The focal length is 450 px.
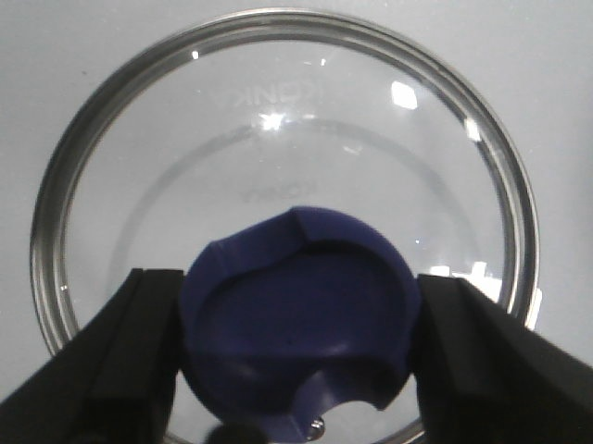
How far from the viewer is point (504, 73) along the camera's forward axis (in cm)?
19.7

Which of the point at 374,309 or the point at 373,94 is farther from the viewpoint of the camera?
the point at 373,94

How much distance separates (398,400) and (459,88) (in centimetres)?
13.9

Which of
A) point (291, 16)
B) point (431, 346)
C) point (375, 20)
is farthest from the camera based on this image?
point (375, 20)

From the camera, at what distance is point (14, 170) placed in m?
0.207

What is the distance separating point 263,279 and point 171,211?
0.125 m

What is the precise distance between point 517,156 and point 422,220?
49 millimetres

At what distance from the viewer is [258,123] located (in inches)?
7.93

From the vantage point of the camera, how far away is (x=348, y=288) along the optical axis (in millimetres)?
94

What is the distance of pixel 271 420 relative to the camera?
9.1cm

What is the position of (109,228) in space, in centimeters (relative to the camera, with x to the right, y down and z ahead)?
(-8.5, 1.2, 20.8)

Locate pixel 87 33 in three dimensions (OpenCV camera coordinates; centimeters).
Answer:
(-9.2, -7.3, 20.1)

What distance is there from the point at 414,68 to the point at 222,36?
73 mm

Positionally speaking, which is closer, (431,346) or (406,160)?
(431,346)

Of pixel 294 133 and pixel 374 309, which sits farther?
pixel 294 133

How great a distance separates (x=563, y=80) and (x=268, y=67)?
0.416 feet

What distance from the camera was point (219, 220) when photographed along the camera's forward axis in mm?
206

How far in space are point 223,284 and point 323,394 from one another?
30 mm

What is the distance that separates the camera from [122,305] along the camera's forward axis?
9.1 cm

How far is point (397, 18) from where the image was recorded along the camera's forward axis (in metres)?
0.196

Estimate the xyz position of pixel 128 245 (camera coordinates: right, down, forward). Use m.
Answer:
(-0.077, 0.020, 0.208)

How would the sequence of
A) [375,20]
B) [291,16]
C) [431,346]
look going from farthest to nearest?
[375,20] → [291,16] → [431,346]

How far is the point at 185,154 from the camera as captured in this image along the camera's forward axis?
204 mm
